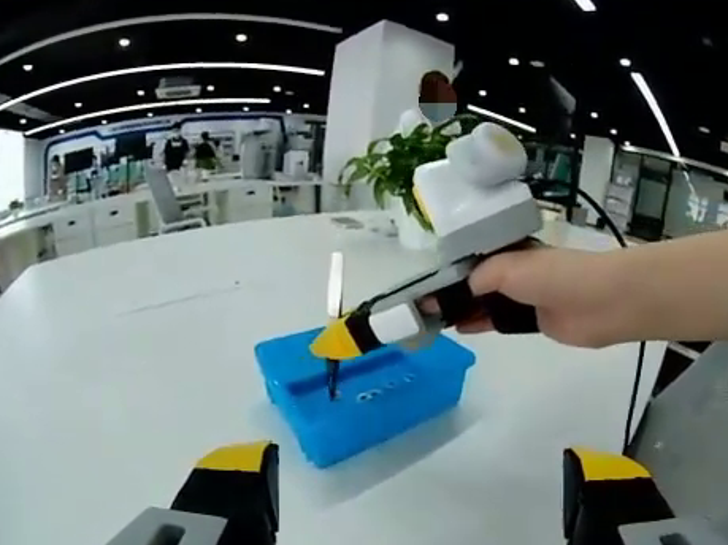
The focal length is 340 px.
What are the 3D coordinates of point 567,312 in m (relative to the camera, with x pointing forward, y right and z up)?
(0.159, 0.111, -0.022)

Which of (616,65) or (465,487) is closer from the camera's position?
(465,487)

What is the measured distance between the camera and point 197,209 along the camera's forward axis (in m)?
2.396

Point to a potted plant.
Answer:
[398,167]

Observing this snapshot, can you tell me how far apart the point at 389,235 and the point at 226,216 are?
205.3 centimetres

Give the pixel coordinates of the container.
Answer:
(360,400)

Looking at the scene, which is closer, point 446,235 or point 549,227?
point 446,235

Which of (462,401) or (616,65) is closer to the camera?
(462,401)

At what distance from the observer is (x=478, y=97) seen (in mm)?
4295

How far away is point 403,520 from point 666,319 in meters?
0.205

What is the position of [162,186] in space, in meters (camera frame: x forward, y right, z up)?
(1.832, -1.327, 0.558)

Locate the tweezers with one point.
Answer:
(330, 368)

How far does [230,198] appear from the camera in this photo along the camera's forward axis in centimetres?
253.3

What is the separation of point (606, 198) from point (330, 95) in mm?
4654

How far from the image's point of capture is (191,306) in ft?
1.575

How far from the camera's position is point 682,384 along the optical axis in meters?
0.215

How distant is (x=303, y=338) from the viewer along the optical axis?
1.020 feet

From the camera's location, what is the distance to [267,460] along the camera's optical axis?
0.093 metres

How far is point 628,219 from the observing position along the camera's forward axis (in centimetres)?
424.8

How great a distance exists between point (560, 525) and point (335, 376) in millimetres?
212
